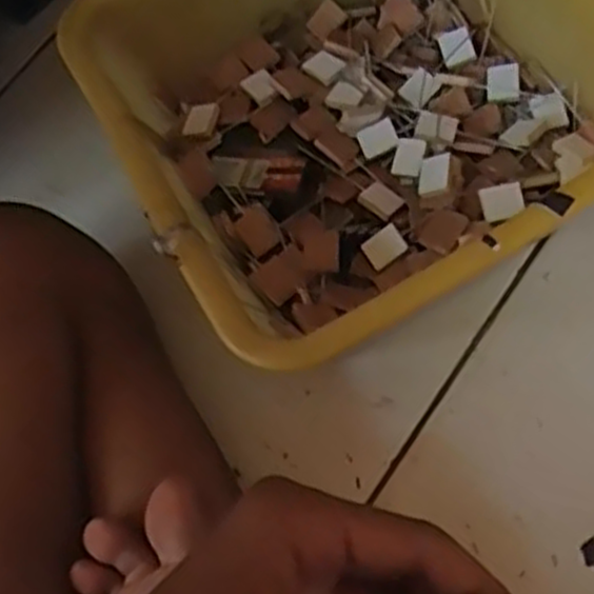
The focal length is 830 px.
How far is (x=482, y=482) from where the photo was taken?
1.525 feet

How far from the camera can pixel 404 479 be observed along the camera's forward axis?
47.4 cm

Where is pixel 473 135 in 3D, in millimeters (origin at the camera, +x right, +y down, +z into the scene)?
(106, -97, 491)

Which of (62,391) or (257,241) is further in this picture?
(257,241)

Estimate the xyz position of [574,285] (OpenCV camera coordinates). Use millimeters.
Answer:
(170, -7, 498)

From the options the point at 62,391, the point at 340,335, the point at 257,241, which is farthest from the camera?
the point at 257,241

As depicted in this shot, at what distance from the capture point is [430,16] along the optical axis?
53.8cm

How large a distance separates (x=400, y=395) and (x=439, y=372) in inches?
1.08

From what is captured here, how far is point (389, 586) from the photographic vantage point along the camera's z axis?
0.890ft

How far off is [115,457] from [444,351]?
20.2 cm

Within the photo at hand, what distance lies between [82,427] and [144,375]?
0.039m

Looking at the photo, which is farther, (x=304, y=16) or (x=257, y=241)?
(x=304, y=16)

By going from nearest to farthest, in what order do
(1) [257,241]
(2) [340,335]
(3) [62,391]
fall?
(2) [340,335] < (3) [62,391] < (1) [257,241]

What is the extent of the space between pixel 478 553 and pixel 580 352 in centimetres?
13.2

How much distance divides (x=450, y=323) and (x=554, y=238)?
0.285 feet

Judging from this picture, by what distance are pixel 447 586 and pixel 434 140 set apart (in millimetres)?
302

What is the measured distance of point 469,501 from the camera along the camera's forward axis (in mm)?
462

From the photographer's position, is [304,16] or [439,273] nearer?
[439,273]

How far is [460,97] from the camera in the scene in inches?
19.69

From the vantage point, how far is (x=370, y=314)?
1.259 ft

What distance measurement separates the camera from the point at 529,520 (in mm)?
452

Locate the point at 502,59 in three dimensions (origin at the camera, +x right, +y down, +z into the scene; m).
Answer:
(0.128, -0.148, 0.509)

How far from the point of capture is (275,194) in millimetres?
490
